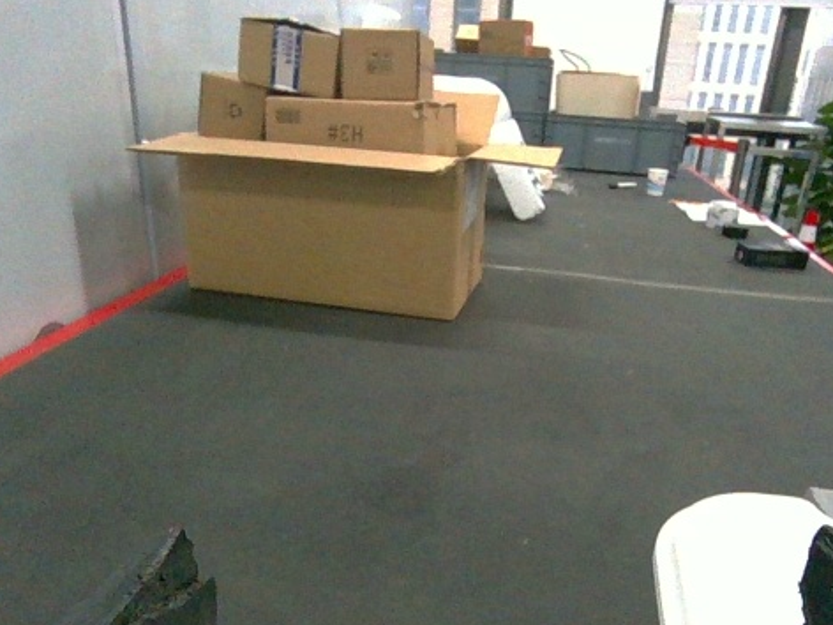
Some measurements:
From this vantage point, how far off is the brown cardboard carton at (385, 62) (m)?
Maybe 1.091 m.
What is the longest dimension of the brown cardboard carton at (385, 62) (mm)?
Maybe 142 mm.
